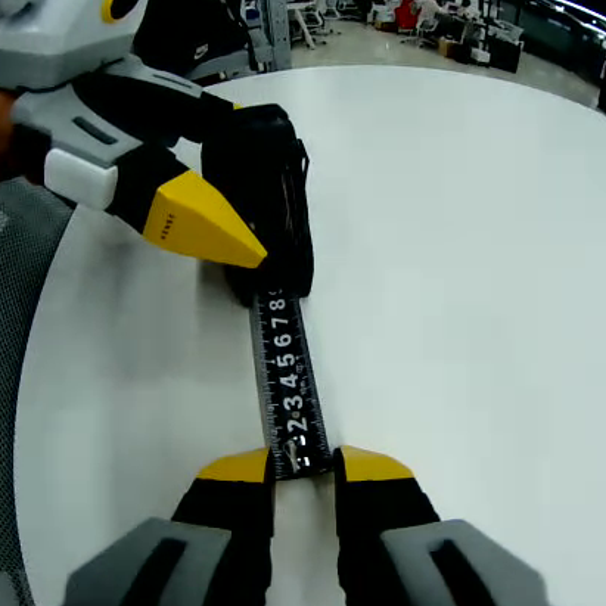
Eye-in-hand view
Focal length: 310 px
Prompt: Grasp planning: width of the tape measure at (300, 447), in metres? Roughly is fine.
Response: Probably around 0.02 m.

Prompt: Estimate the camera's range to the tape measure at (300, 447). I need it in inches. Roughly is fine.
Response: Roughly 4 in.

